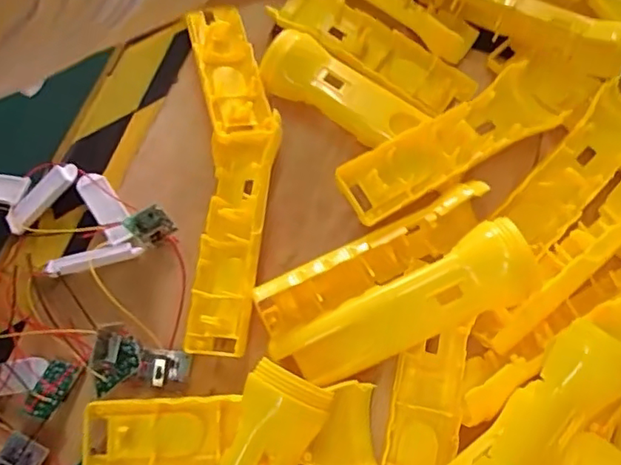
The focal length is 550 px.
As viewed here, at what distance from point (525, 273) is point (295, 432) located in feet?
0.52

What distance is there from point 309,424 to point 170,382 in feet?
0.32

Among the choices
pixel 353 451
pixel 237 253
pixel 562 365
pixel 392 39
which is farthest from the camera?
pixel 392 39

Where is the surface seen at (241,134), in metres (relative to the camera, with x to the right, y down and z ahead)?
(-0.047, -0.067, 0.378)

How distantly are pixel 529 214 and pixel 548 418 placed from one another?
13.8 cm

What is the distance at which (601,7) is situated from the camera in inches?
15.38

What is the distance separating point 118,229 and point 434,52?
0.26m

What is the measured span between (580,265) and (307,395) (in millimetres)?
180

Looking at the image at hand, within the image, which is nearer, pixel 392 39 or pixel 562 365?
pixel 562 365

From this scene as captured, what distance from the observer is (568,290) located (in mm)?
333

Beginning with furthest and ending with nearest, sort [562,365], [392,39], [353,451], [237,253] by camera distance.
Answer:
[392,39], [237,253], [353,451], [562,365]

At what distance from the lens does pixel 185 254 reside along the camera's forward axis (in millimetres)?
378

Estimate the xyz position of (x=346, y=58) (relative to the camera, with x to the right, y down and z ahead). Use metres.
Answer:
(0.026, -0.129, 0.405)

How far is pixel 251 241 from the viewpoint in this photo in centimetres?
35.2

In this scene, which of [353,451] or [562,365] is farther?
[353,451]

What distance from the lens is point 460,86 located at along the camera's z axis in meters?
0.41

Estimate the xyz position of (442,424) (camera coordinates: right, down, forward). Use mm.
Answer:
(79, 115, 334)

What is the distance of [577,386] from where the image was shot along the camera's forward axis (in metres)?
0.28

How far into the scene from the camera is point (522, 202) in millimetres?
368

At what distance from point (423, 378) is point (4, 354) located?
0.26 metres

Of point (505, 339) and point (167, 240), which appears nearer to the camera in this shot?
point (505, 339)

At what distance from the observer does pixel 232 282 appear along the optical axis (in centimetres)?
35.2

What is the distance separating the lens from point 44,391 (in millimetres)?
334
